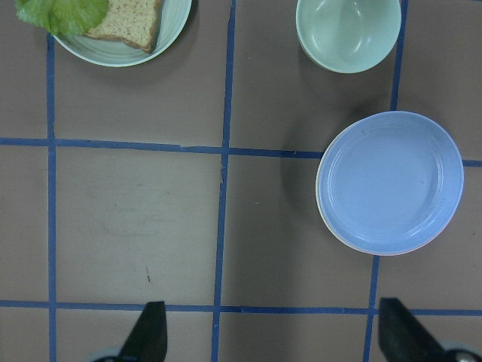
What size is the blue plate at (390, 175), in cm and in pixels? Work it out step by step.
True size ≈ 20.9 cm
Edges: (316, 182), (462, 182)
Apparent size = 462 - 316 = 146 px
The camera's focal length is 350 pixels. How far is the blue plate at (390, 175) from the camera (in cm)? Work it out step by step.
Depth = focal length × true size / apparent size = 350 × 20.9 / 146 = 50.1 cm
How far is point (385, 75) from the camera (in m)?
0.509
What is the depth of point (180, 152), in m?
0.504
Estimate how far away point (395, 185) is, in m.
0.519
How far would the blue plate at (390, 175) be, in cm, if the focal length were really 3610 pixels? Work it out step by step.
Depth = focal length × true size / apparent size = 3610 × 20.9 / 146 = 516.8 cm
